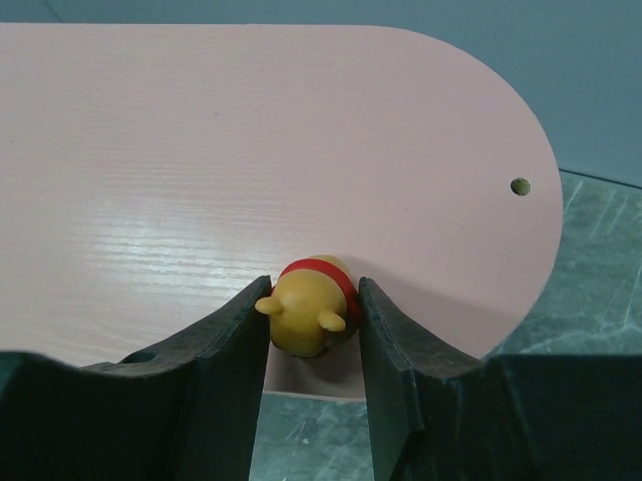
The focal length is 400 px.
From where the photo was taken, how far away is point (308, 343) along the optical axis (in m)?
0.111

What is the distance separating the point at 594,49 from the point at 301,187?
395 mm

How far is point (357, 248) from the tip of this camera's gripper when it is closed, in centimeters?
2.6

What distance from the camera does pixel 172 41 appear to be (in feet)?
0.691

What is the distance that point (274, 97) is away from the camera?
19.3 centimetres

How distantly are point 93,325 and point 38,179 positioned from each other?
0.264 ft

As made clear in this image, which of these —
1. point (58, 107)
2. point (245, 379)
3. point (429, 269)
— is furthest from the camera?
point (58, 107)

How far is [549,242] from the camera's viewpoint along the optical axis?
0.158 meters

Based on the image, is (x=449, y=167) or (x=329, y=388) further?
(x=449, y=167)

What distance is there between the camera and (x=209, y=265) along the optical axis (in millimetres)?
163

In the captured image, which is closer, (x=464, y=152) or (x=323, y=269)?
(x=323, y=269)

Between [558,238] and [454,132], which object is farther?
[454,132]

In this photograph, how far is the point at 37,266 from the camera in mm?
167

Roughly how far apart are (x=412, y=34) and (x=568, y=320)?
0.443 metres

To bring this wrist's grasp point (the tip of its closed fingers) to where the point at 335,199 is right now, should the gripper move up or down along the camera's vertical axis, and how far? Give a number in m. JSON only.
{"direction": "up", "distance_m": 0.035}

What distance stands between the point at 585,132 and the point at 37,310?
1.914 feet

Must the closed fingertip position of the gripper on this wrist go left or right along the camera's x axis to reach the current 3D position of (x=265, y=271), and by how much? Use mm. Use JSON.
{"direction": "left", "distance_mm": 20}

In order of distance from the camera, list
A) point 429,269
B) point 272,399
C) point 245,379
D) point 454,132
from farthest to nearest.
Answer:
point 272,399
point 454,132
point 429,269
point 245,379

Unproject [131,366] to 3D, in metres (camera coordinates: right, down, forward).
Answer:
(-0.034, 0.022, 0.067)

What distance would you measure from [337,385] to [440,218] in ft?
0.257

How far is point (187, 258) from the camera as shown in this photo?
16.4 cm

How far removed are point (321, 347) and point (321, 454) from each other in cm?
40.1

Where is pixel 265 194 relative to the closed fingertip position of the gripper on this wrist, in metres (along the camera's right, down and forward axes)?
(-0.023, -0.038, 0.024)

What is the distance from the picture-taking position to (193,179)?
0.178m

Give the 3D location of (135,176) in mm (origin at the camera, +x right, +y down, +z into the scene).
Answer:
(-89, -29, 181)

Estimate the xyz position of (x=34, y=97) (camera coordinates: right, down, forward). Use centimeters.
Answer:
(-15.3, -7.3, 20.3)

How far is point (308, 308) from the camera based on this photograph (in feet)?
0.356
